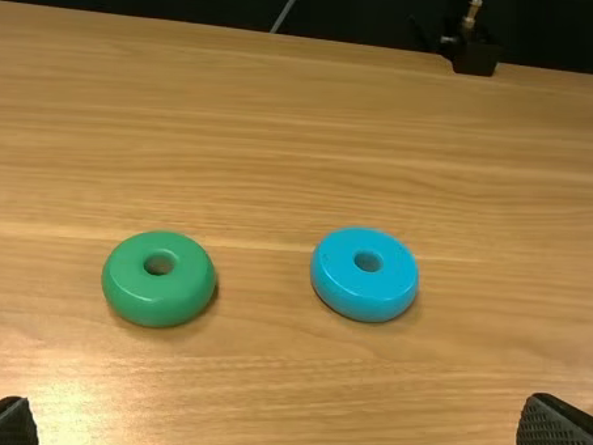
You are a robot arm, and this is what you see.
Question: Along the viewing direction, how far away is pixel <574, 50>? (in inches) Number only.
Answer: 29.4

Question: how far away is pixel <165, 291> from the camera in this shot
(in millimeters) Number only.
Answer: 247

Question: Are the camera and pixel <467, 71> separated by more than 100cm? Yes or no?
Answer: No

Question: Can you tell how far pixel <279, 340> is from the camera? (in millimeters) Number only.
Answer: 260

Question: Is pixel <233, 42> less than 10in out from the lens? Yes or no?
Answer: No

